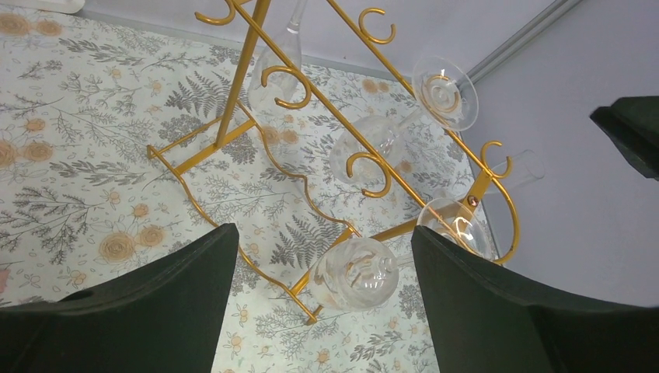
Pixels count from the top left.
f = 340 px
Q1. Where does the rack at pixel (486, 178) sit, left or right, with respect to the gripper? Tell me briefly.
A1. To reach the rack at pixel (486, 178), the hand has to go right.

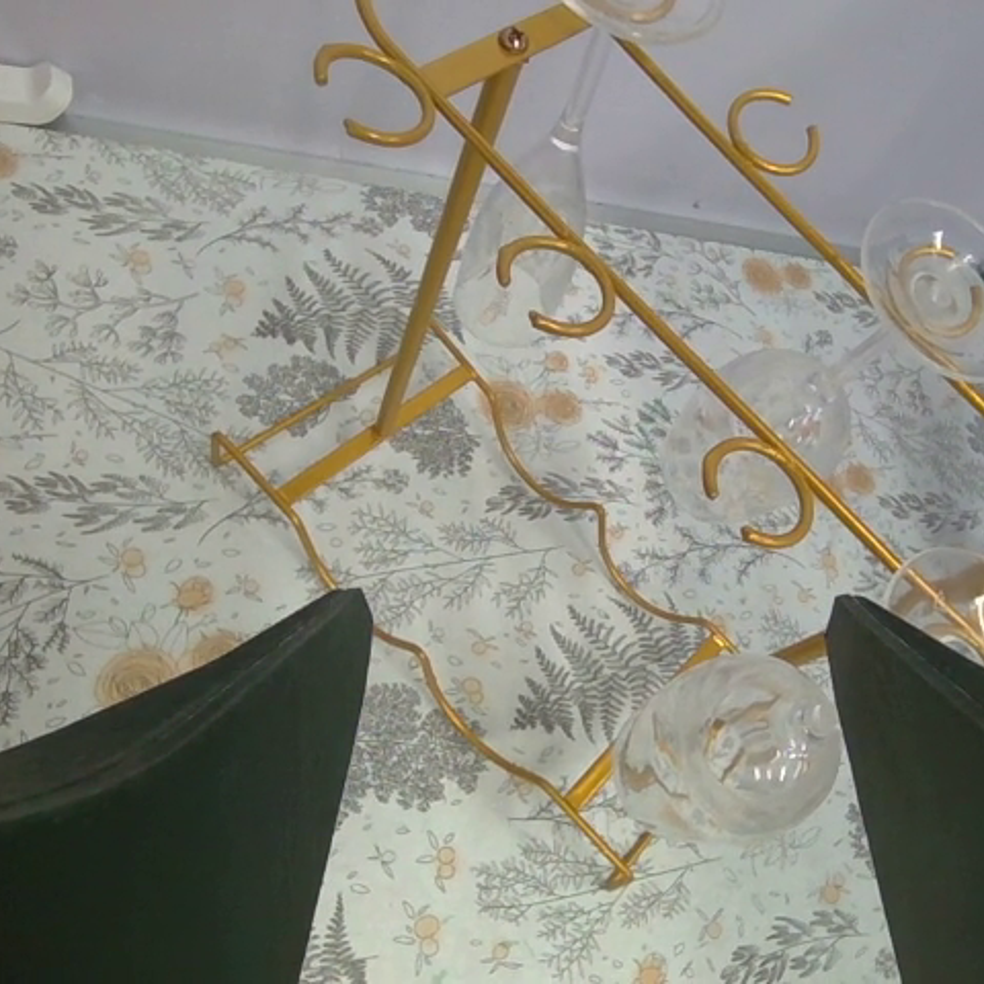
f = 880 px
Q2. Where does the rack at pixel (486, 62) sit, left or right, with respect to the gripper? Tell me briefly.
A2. To reach the rack at pixel (486, 62), the hand has to go left.

